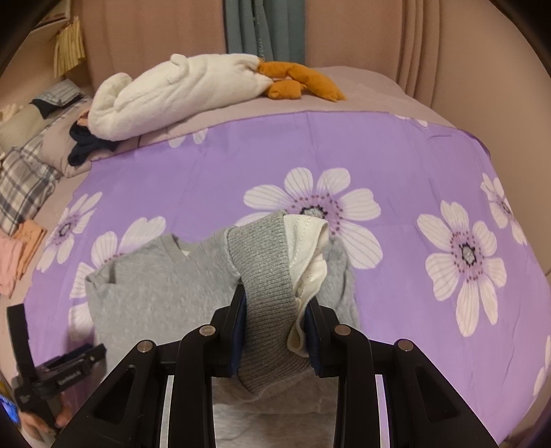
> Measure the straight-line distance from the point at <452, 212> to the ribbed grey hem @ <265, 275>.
41.5 centimeters or so.
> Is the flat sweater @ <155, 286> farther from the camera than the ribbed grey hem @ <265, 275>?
yep
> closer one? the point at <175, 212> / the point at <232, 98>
It's the point at <175, 212>.
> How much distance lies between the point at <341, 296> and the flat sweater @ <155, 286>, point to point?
Around 23.2 centimeters, point to point.
